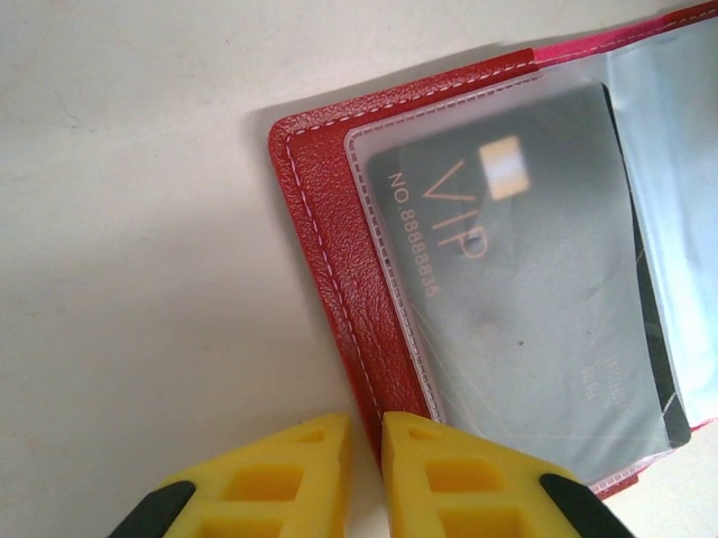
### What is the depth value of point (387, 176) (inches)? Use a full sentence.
The distance from the camera to point (387, 176) is 3.4 inches.

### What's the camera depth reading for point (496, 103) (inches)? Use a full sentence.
The depth of point (496, 103) is 3.6 inches.

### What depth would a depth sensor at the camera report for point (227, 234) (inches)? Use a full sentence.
Point (227, 234) is at a depth of 3.3 inches.

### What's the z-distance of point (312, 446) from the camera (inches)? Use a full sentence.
The distance between the lens and point (312, 446) is 2.9 inches.

